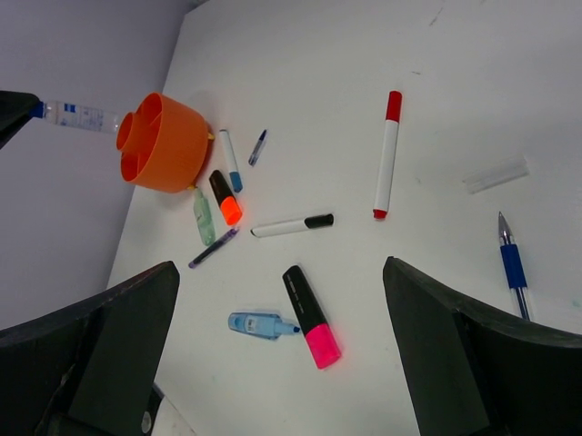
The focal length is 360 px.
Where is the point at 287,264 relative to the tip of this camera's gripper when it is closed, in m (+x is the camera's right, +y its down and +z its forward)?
(0.000, 0.029, 0.248)

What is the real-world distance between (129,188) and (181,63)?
0.298 metres

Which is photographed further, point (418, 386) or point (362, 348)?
point (362, 348)

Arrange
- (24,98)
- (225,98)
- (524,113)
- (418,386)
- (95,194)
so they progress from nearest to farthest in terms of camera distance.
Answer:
(418,386)
(524,113)
(24,98)
(225,98)
(95,194)

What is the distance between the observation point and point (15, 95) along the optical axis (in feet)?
1.458

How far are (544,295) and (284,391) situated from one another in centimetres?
25.0

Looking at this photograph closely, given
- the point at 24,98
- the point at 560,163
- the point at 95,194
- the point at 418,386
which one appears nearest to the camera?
the point at 418,386

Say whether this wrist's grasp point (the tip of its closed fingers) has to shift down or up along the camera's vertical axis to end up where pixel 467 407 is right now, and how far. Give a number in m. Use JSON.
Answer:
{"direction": "down", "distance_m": 0.022}

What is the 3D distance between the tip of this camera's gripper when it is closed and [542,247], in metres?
0.188

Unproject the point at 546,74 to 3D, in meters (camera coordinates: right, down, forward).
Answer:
(0.181, -0.105, 0.253)

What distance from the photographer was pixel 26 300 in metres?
0.716

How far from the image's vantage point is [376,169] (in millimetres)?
340

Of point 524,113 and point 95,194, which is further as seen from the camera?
point 95,194

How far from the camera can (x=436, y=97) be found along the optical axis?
0.311 meters

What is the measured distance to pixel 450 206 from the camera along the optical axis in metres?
0.283

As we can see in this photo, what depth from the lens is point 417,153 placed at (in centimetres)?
31.3

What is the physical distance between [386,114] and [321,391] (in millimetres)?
264

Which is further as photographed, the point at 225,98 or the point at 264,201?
the point at 225,98

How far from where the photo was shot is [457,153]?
0.287 metres

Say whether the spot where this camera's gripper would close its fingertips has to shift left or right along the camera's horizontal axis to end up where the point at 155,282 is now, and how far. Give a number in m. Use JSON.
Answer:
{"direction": "left", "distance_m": 0.042}

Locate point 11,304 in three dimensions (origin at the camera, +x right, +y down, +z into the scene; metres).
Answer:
(-0.555, 0.166, 0.700)

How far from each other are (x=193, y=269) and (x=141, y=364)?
1.445 feet

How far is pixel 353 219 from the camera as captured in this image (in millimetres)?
347

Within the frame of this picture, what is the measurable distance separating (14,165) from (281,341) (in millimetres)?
632

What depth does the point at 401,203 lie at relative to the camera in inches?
12.38

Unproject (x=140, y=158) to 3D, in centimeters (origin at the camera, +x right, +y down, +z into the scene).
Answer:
(-23.2, -9.5, 54.6)

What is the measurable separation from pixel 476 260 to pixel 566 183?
0.075 metres
